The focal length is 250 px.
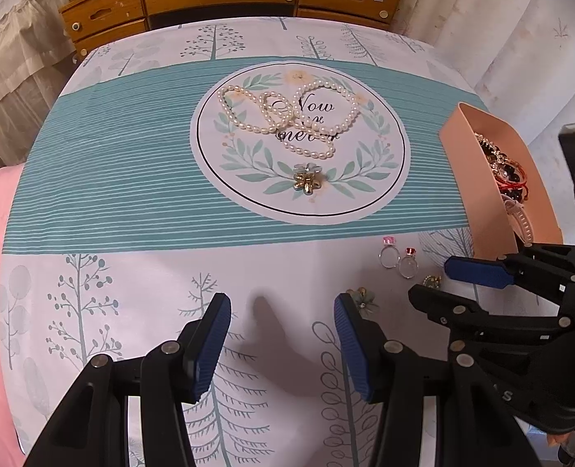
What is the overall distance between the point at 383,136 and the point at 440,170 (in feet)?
0.224

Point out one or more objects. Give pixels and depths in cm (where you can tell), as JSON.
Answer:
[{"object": "patterned tablecloth", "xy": [125, 176], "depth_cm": 17.9}, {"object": "wooden dresser", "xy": [228, 0]}]

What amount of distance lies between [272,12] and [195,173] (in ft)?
2.634

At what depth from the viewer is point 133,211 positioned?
0.170 m

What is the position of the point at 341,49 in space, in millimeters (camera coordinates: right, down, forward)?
(77, -255, 279)

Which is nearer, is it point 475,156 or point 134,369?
point 134,369

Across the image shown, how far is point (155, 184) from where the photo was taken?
17.9cm

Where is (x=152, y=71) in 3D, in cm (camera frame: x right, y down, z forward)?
(-16.6, -20.0, 23.2)

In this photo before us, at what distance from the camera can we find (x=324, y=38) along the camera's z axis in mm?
288

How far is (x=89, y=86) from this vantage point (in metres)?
0.221

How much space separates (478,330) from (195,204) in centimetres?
19.3

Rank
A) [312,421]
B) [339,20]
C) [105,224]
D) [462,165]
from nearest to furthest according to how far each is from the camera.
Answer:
[312,421] < [105,224] < [462,165] < [339,20]

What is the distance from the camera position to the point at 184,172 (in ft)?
0.606

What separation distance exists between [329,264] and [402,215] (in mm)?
78

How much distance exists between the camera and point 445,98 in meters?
0.272

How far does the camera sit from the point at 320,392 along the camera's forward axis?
140 mm

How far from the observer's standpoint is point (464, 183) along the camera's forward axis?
200 mm

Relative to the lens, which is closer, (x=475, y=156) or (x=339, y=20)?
(x=475, y=156)
